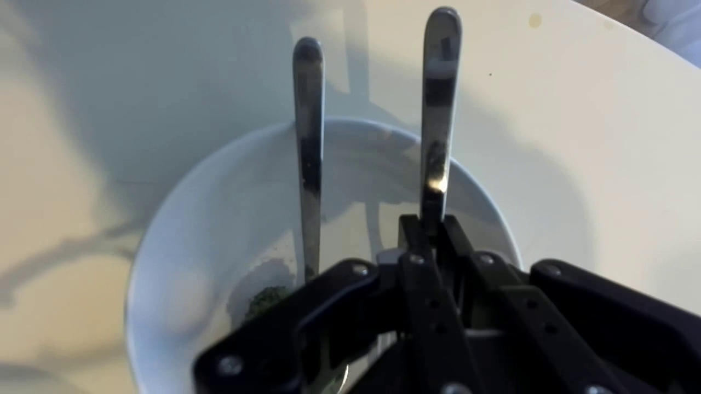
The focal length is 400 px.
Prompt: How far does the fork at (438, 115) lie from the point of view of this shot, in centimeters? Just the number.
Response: 15.7

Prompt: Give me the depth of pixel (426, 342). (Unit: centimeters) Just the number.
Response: 8.3

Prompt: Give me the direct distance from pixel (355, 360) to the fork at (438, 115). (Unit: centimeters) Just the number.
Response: 9.5

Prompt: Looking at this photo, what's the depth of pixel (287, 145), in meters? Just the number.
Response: 0.194

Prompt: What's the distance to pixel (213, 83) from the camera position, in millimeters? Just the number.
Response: 228

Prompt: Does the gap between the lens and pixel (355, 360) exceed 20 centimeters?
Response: no

